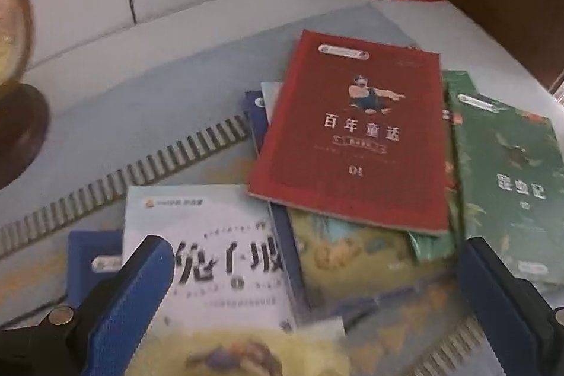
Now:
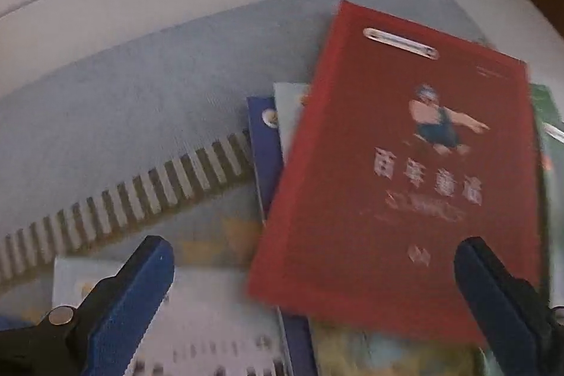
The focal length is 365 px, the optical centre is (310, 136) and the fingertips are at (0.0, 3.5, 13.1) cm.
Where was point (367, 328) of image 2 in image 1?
[323, 210]
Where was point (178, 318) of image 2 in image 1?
[207, 212]
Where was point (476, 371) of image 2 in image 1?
[410, 251]
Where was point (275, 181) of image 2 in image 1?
[264, 135]
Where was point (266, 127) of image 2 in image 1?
[257, 107]
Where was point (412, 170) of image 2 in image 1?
[350, 124]
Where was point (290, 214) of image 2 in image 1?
[273, 152]
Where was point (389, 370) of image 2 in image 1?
[342, 242]
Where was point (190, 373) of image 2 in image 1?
[214, 246]
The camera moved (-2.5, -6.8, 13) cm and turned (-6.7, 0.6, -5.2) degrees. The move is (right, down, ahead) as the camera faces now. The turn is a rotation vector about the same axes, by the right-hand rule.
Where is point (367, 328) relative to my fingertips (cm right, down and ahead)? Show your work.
Same point in image 1: (323, 210)
Lens distortion: too large to triangulate
Estimated depth ≈ 15.9 cm
Right of the camera ≈ 2.8 cm
Down from the camera ≈ 9.4 cm
From the fingertips = (right, down, depth) − fingertips = (2.8, 9.4, 15.9) − (0.0, 3.5, 13.1) = (2.8, 5.9, 2.8) cm
Is that point where the fingertips would close? no
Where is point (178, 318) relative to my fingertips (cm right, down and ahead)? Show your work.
Same point in image 1: (207, 212)
Lens distortion: too large to triangulate
Estimated depth ≈ 15.5 cm
Right of the camera ≈ -6.5 cm
Down from the camera ≈ 8.9 cm
From the fingertips = (right, down, depth) − fingertips = (-6.5, 8.9, 15.5) − (0.0, 3.5, 13.1) = (-6.5, 5.4, 2.4) cm
Is that point where the fingertips would close? no
